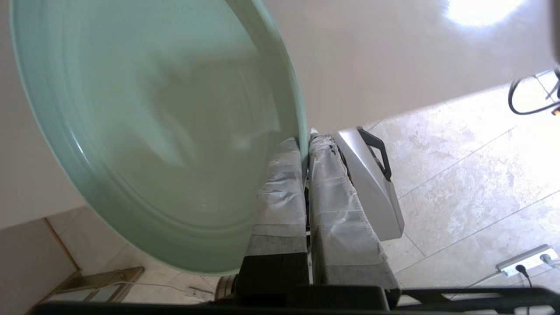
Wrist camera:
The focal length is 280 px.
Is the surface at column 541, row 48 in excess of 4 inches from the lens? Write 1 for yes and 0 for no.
1

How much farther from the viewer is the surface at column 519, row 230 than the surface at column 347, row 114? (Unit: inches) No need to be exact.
39 inches

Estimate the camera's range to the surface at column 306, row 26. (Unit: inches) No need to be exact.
9 inches

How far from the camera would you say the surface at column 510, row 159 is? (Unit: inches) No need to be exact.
44 inches

